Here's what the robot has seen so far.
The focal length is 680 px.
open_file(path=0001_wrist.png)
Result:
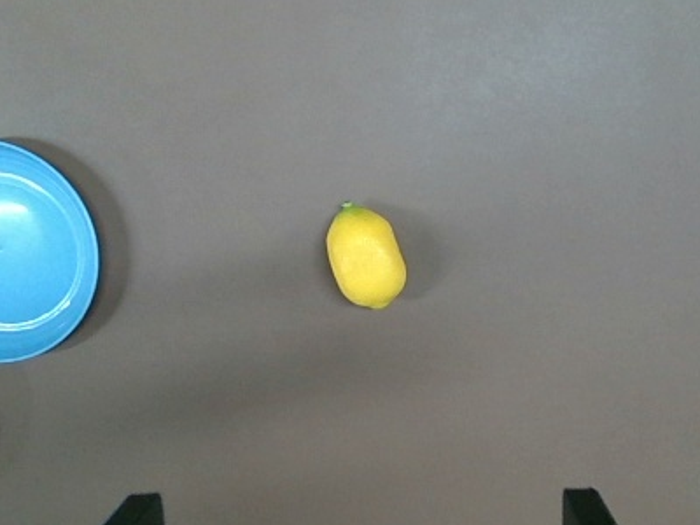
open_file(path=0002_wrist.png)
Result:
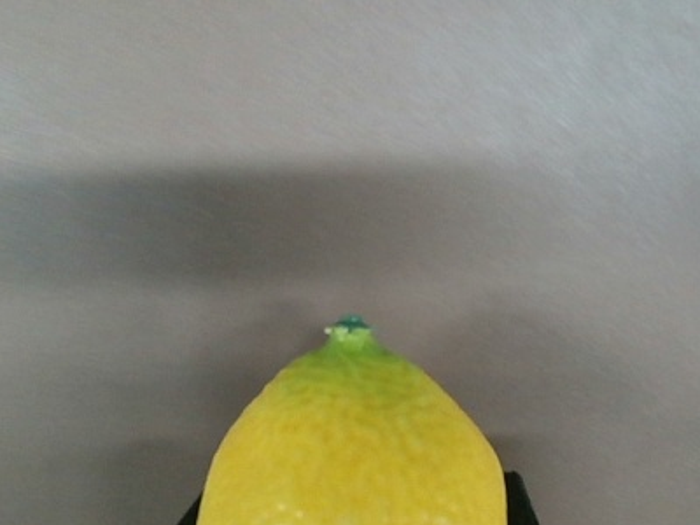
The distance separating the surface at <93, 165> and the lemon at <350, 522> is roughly 11.8 cm.
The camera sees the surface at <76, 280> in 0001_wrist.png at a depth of 62.3 cm.
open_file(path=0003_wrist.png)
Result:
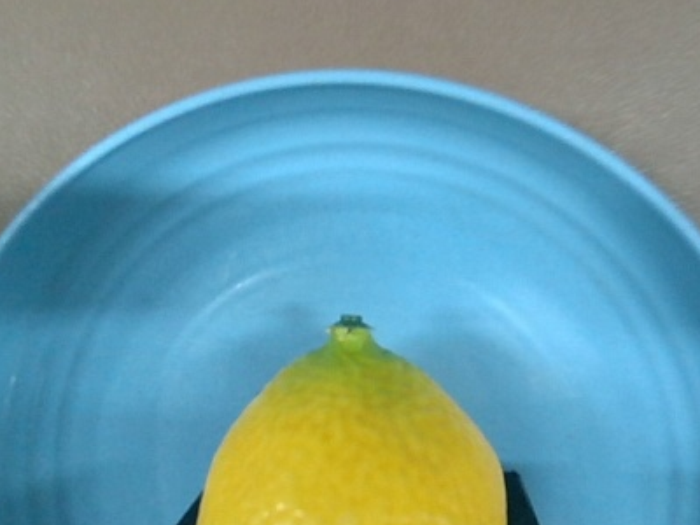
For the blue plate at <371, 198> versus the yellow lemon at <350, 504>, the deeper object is the blue plate.
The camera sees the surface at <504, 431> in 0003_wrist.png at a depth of 15.5 cm.
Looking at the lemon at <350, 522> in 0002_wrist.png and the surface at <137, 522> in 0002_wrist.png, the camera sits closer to the lemon at <350, 522> in 0002_wrist.png.
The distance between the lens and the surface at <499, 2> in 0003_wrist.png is 15.6 cm.
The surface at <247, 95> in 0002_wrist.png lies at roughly 17.0 cm from the camera.
